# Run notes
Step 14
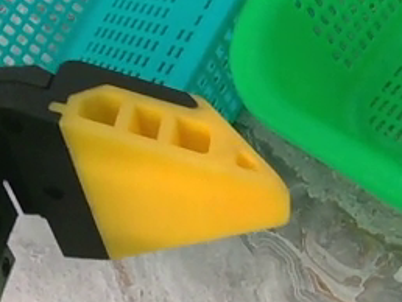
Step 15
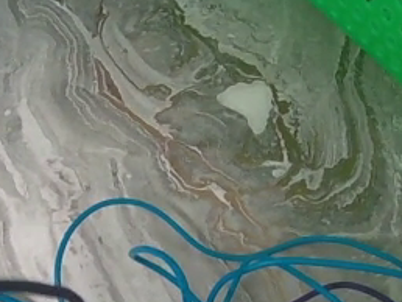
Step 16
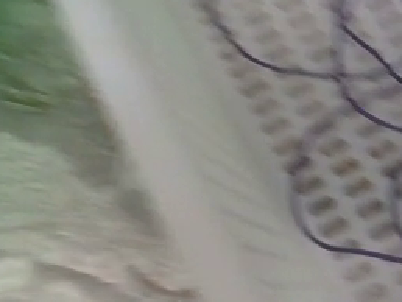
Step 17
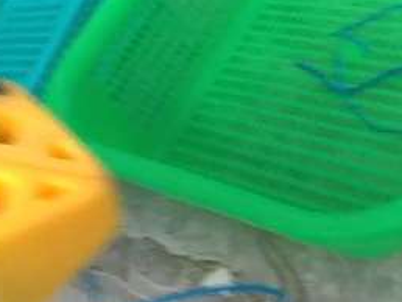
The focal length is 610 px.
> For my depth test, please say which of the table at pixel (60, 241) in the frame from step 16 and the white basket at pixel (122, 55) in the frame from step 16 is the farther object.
The table.
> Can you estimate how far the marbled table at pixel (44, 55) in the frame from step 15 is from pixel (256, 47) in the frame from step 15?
~8.1 cm.
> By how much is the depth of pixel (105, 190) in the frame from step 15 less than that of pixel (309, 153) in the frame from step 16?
3.9 cm.
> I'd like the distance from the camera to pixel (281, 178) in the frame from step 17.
~40.6 cm.
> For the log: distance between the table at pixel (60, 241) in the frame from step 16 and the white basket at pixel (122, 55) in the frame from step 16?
~12.0 cm.
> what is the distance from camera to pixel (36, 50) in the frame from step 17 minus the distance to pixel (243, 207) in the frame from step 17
~30.1 cm.
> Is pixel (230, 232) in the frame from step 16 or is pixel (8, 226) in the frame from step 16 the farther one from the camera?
Pixel (8, 226) in the frame from step 16.
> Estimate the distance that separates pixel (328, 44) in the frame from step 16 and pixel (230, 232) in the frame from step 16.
~14.4 cm.
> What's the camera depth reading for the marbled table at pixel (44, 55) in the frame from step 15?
~23.4 cm.
